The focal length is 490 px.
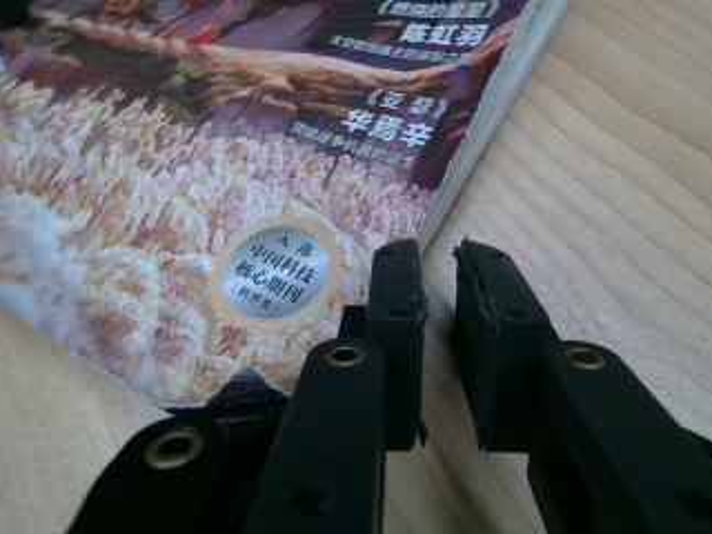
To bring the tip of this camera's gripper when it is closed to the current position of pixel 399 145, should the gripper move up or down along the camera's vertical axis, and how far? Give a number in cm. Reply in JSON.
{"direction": "up", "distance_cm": 3.3}

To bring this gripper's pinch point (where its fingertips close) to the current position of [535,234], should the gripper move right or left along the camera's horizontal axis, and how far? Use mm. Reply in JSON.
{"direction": "right", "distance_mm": 26}

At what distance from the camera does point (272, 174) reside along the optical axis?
11.1 centimetres

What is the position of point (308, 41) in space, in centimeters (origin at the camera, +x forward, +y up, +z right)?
(13.9, 6.4, -1.3)

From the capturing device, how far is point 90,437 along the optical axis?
0.371 ft

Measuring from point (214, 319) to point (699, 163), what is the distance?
0.127m

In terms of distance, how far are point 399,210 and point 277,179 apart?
30 mm

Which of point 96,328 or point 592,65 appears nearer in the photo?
point 96,328

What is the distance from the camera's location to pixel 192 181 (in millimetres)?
116

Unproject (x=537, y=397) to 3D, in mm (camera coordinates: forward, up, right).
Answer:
(71, -20, 28)

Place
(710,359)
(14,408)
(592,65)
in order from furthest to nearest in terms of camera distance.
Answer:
(592,65) → (14,408) → (710,359)

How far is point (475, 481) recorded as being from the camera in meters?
0.096

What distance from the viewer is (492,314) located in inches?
2.87

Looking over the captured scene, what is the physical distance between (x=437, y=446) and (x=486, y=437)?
1.05 inches

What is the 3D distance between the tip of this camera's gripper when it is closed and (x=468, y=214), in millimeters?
26

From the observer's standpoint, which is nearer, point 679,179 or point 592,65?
point 679,179

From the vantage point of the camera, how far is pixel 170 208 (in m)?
0.114

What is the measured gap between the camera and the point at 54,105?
15.4 cm

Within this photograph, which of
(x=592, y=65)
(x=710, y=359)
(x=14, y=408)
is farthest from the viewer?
(x=592, y=65)

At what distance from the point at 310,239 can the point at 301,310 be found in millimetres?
15

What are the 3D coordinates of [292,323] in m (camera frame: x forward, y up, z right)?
(0.096, -0.011, -0.012)

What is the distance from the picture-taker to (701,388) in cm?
9.6

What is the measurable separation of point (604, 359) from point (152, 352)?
0.273ft

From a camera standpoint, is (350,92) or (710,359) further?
(350,92)

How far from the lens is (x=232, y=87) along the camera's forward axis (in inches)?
5.24

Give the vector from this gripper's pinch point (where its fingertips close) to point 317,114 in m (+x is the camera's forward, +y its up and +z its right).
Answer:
(0.007, 0.043, -0.028)

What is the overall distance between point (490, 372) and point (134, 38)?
0.535 ft
